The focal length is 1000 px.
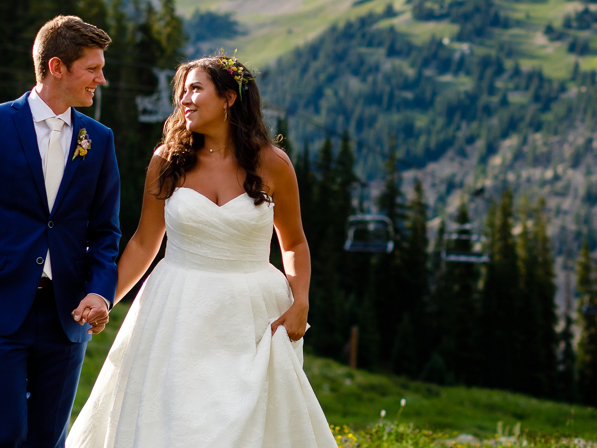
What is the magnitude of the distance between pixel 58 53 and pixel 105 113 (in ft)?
178

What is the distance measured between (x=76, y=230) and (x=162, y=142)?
0.86 meters

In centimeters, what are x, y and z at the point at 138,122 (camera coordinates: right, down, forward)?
(-983, -628, 6262)

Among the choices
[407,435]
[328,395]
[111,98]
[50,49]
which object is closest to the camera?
[50,49]

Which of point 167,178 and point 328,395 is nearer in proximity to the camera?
point 167,178

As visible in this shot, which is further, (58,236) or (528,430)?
(528,430)

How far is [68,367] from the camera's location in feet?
18.1

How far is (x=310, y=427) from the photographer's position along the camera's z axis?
218 inches

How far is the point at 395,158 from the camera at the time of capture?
7602cm

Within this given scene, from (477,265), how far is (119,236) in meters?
74.5

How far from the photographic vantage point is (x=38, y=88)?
18.1ft

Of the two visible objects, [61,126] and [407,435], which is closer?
[61,126]

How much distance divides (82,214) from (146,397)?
1056mm

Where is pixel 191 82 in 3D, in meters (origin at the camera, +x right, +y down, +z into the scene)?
(-0.60, -0.80, 5.70)

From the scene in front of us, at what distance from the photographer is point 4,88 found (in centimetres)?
6221

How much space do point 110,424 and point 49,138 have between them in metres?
1.60

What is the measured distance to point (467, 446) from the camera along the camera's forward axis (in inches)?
457

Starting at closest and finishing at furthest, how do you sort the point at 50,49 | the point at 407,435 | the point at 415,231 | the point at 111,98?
the point at 50,49 → the point at 407,435 → the point at 111,98 → the point at 415,231

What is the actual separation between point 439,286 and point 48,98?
73.8 metres

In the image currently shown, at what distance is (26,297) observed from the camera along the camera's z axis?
530 centimetres

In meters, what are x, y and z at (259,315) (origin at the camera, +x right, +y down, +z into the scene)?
(-0.21, 0.50, 5.61)

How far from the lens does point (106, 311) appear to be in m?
5.50

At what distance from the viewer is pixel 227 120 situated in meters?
5.79
